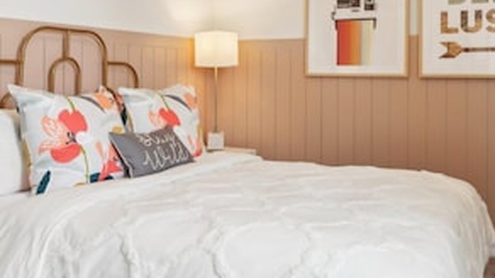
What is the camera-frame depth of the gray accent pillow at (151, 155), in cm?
231.6
